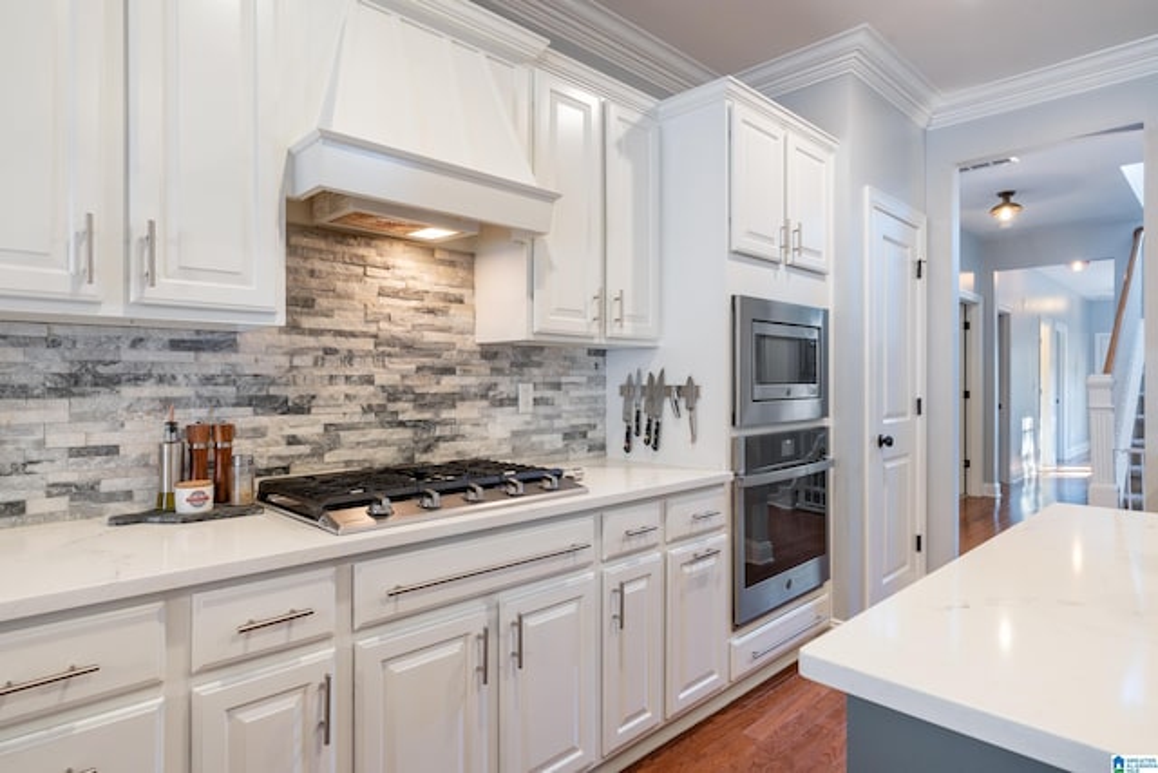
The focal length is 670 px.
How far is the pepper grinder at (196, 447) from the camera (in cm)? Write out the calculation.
Endpoints: (198, 422), (198, 480)
Physical size ≈ 15.5 cm
Size in pixels = 480 - 422 = 58 px
Depth = focal length · physical size / size in pixels = 670 · 15.5 / 58 = 179.1 cm
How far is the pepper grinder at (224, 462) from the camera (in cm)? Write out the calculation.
Endpoints: (224, 421), (224, 503)
Physical size ≈ 22.0 cm
Size in pixels = 503 - 421 = 82 px
Depth = focal length · physical size / size in pixels = 670 · 22.0 / 82 = 179.8 cm
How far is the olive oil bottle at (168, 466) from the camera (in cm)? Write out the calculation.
Endpoints: (174, 410), (169, 511)
Physical size ≈ 26.3 cm
Size in pixels = √((174 - 169)² + (511 - 410)²) = 101 px
Depth = focal length · physical size / size in pixels = 670 · 26.3 / 101 = 174.5 cm
